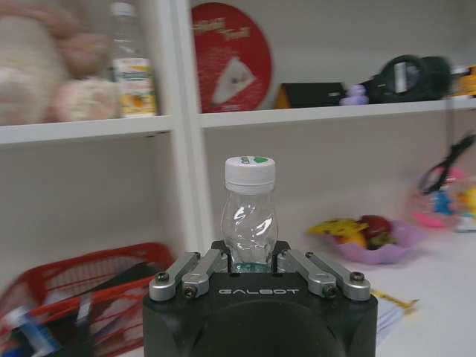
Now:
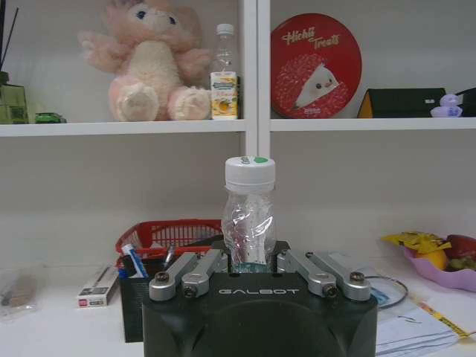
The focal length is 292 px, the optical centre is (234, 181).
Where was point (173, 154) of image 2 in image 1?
[66, 172]
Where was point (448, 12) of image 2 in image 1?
[332, 16]
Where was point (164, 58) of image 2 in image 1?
[40, 42]
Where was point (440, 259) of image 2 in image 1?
[362, 240]
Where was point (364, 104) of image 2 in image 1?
[280, 98]
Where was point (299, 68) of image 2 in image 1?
[212, 62]
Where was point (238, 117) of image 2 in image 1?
[156, 116]
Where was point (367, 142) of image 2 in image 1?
[283, 138]
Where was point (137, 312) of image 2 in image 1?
out of view
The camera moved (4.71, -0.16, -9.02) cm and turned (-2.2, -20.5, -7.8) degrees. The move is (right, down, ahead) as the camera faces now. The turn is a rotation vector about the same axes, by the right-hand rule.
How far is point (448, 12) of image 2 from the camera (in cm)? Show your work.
Same point in image 1: (332, 16)
Lens distortion: small
With the camera's turn undone = (332, 16) rotated by (2.2, 20.5, 7.8) degrees = (507, -15)
Parallax in x = 507 − 448 = 59 px
Pixels from centre = 507 − 234 = 273 px
Depth = (focal length × move right − pixels from centre × move ahead) / parallax = (292 × 4.71 − 273 × (-9.02)) / 59 = (1375.32 − (-2462.46)) / 59 = 3837.78 / 59 = 65.0 cm
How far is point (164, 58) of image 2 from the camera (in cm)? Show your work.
Same point in image 1: (40, 42)
Lens distortion: small
With the camera's turn undone = (40, 42) rotated by (2.2, 20.5, 7.8) degrees = (181, 33)
Parallax in y = 33 − 58 = -25 px
Pixels from centre = 33 − 181 = -148 px
Depth = (focal length × move down − pixels from centre × move ahead) / parallax = (292 × (-0.16) − (-148) × (-9.02)) / (-25) = (-46.72 − 1334.96) / (-25) = -1381.68 / (-25) = 55.3 cm
